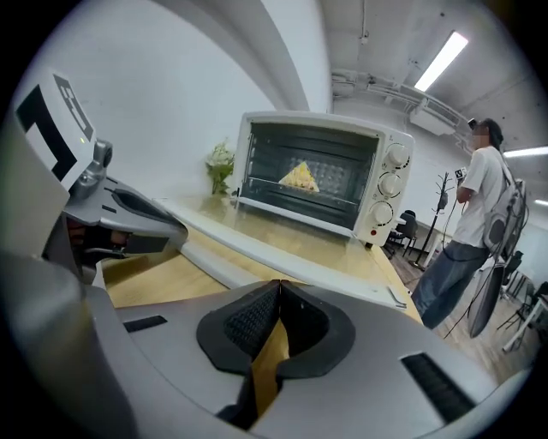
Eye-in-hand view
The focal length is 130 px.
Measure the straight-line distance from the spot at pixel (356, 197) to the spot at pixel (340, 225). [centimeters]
7.9 centimeters

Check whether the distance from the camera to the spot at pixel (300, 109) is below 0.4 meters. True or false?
false

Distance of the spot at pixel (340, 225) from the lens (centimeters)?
29.9 centimeters

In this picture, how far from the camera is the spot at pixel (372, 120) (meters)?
2.070 meters

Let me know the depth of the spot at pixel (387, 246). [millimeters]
2035 millimeters

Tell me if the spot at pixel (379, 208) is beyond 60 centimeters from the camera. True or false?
false

